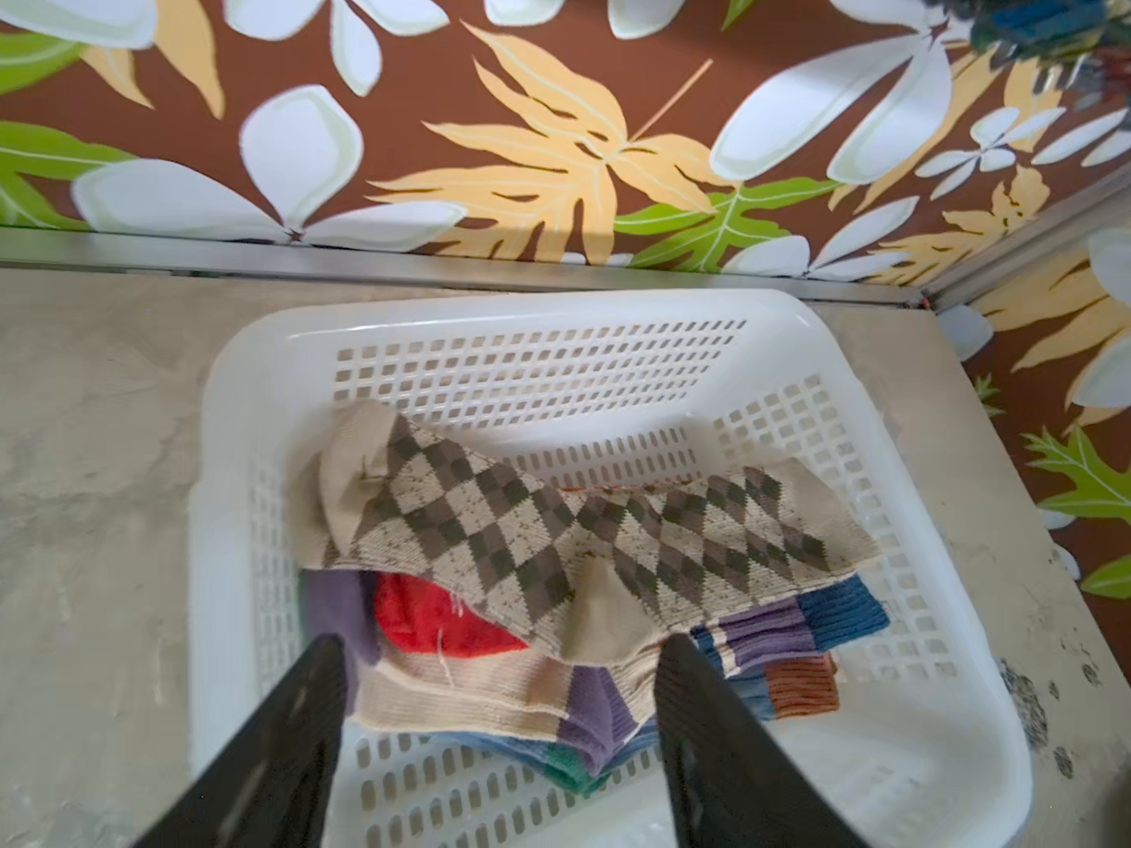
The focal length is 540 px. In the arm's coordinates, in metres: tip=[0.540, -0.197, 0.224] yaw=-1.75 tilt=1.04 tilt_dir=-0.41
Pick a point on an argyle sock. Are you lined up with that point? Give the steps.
Argyle sock: at (596, 571)
Spot straight below the gripper: (374, 682)
Offset right in the picture ~ 0.095 m
Offset up in the picture ~ 0.043 m
Picture right, in the arm's axes = (cos(yaw), sin(yaw)) = (cos(-1.75), sin(-1.75)) = (-0.178, -0.984)
Picture up, in the arm's axes = (-sin(yaw), cos(yaw)) = (0.984, -0.178)
Move = offset right * picture right + offset up * picture up = 0.095 * (-0.178, -0.984) + 0.043 * (0.984, -0.178) = (0.025, -0.101) m
Target = tip + move = (0.540, -0.197) + (0.025, -0.101) = (0.565, -0.298) m
Length of the move = sqrt(0.025**2 + (-0.101)**2) = 0.104 m
Lined up (within 0.02 m)? 0.104 >= 0.02, so no
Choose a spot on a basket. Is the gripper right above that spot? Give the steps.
Basket: at (606, 385)
Spot straight below the gripper: (374, 682)
Offset right in the picture ~ 0.131 m
Offset up in the picture ~ 0.157 m
Picture right, in the arm's axes = (cos(yaw), sin(yaw)) = (cos(-1.75), sin(-1.75)) = (-0.178, -0.984)
Picture up, in the arm's axes = (-sin(yaw), cos(yaw)) = (0.984, -0.178)
Move = offset right * picture right + offset up * picture up = 0.131 * (-0.178, -0.984) + 0.157 * (0.984, -0.178) = (0.131, -0.157) m
Target = tip + move = (0.540, -0.197) + (0.131, -0.157) = (0.671, -0.354) m
Length of the move = sqrt(0.131**2 + (-0.157)**2) = 0.204 m
Lined up (within 0.02 m)? 0.204 >= 0.02, so no
